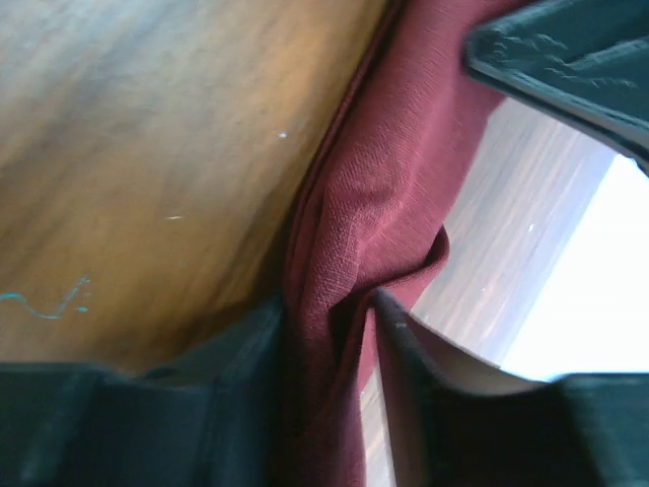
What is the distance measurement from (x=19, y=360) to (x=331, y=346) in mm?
83

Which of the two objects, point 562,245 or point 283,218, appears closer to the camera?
point 283,218

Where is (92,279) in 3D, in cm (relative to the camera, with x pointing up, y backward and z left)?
(-0.8, -10.0, 6.1)

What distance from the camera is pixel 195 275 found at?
0.402ft

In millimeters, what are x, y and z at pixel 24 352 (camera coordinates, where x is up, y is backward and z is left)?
(-25, -95, 74)

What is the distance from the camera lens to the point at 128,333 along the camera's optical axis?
0.371 feet

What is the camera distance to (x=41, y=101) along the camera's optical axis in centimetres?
8.0

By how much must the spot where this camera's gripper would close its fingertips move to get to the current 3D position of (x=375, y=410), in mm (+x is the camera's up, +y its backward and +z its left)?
(-88, -112, -30)

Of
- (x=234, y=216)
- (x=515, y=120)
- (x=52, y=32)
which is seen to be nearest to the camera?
(x=52, y=32)

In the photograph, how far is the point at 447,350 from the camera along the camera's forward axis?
0.089 metres

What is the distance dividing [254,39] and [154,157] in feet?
0.139

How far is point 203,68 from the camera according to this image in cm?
10.1

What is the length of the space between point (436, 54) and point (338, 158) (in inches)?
2.08

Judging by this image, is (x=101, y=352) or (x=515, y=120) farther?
(x=515, y=120)

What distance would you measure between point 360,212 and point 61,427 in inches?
4.26

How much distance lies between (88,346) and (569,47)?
175 millimetres

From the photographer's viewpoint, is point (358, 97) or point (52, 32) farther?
point (358, 97)

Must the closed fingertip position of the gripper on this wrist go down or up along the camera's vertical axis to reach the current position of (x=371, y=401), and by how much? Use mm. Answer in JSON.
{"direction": "down", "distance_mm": 78}

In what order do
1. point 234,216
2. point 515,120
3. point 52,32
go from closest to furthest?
1. point 52,32
2. point 234,216
3. point 515,120

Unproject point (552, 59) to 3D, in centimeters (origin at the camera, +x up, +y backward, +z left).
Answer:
(6.5, -13.5, -7.5)

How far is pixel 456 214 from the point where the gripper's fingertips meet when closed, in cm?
12.9

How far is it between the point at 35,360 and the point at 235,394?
0.203 feet

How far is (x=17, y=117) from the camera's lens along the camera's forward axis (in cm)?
7.8

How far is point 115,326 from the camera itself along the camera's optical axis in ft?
0.359

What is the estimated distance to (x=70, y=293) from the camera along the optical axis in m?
0.098

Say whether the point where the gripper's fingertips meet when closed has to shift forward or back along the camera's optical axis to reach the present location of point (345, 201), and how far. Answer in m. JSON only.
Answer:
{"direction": "back", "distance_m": 0.019}

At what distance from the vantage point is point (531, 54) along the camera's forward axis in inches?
5.42
